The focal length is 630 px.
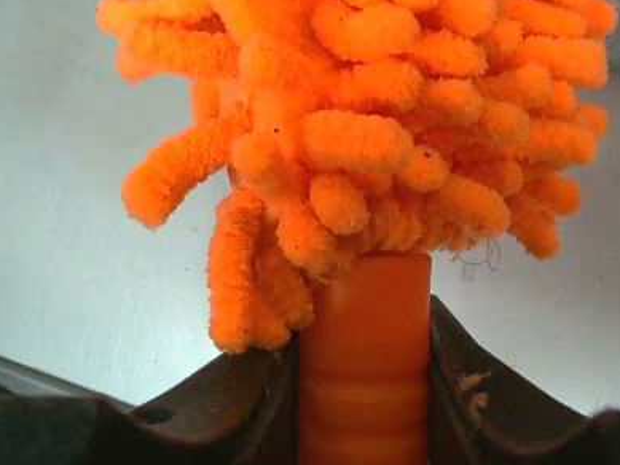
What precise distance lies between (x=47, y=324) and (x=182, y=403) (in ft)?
0.83

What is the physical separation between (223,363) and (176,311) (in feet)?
0.65

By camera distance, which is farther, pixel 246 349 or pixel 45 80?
pixel 45 80

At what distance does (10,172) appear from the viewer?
0.32 metres

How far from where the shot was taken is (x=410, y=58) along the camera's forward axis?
0.326 ft

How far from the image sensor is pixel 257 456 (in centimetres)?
7.2

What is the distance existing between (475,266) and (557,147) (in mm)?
152

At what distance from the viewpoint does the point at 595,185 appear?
0.791 ft

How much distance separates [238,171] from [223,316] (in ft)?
0.07

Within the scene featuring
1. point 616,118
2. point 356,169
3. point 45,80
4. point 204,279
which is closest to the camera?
point 356,169

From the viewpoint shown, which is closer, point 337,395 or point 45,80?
point 337,395

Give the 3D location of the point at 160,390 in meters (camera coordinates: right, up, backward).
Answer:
(-0.068, -0.072, -0.296)

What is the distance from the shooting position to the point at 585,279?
242mm

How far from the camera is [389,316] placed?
0.11m

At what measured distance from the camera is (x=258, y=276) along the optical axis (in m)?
0.11

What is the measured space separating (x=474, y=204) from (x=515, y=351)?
16.5 centimetres

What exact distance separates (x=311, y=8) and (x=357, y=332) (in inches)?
2.12

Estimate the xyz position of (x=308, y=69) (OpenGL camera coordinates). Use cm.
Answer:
(0.0, 2.5, -9.8)

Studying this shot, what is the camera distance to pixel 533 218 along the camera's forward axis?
0.12 m

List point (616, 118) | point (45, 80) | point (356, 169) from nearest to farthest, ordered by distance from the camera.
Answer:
point (356, 169) → point (616, 118) → point (45, 80)

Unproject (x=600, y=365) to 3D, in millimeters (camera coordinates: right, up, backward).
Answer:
(116, -53, -241)

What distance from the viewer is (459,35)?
0.330 ft

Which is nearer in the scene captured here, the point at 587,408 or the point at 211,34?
the point at 211,34
